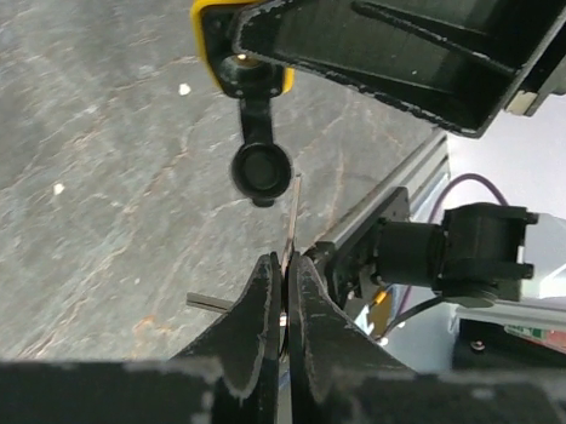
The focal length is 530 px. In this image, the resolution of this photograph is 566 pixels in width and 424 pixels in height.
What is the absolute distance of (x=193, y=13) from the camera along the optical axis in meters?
0.154

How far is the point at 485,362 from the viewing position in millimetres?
825

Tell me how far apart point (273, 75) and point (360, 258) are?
0.339 meters

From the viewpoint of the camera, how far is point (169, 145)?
0.290 meters

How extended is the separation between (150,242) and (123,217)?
0.024 metres

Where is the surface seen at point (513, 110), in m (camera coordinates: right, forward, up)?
(0.072, 0.162, 0.032)

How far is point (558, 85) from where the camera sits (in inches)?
6.09

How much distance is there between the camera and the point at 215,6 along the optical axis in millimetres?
151

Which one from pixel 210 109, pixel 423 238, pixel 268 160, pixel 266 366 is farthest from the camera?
pixel 423 238

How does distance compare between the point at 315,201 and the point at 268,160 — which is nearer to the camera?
the point at 268,160

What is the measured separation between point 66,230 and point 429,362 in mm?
615

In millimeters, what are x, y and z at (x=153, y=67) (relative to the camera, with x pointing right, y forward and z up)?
(-69, 278, 77)

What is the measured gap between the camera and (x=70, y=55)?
9.27 inches

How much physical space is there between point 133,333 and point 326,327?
207 millimetres

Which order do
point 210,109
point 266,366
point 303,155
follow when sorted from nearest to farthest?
point 266,366, point 210,109, point 303,155

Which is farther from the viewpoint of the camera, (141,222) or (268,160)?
(141,222)

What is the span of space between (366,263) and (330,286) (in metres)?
0.059

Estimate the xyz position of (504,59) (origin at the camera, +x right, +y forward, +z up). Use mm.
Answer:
(62, 145, 43)

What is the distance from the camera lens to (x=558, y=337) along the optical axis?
840mm

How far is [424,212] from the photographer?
27.01 inches

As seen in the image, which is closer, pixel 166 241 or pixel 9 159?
pixel 9 159

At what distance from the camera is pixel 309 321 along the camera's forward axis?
0.094m

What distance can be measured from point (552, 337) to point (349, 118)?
59.1 centimetres
